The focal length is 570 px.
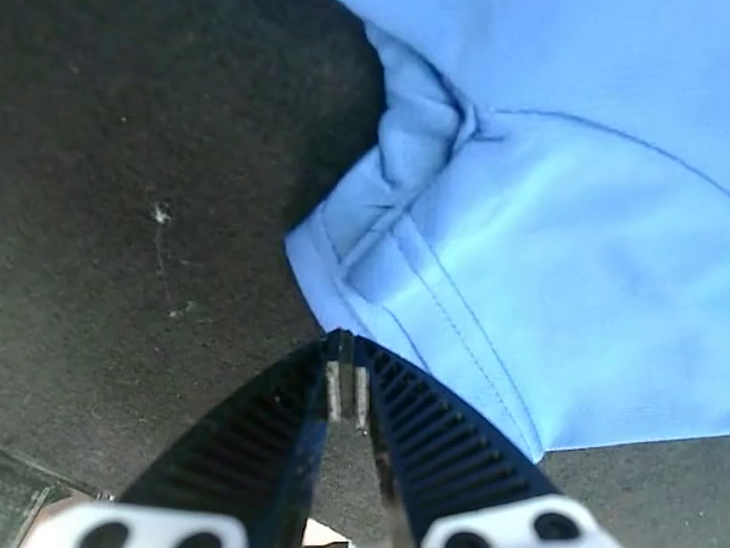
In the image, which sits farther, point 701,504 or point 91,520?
point 701,504

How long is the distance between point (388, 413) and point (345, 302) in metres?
0.047

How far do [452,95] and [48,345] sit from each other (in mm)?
152

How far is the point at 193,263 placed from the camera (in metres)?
0.157

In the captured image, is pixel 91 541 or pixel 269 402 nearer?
pixel 91 541

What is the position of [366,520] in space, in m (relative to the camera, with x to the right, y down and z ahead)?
(0.001, 0.103, 0.238)

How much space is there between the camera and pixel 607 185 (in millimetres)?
125

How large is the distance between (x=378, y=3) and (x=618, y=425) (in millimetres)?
135

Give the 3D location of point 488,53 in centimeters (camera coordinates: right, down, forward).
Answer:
(2.4, -4.3, 11.0)

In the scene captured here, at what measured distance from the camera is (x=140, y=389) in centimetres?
19.8

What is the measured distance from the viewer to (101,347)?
7.31 inches

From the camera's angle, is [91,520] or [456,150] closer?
[91,520]

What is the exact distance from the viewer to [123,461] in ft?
0.755

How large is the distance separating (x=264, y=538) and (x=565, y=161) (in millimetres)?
93

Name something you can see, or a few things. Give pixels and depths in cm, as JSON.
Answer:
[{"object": "counter", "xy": [126, 154], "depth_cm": 13.7}]

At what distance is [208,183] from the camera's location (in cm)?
14.0

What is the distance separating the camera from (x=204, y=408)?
0.201 m

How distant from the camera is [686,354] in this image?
0.496 feet
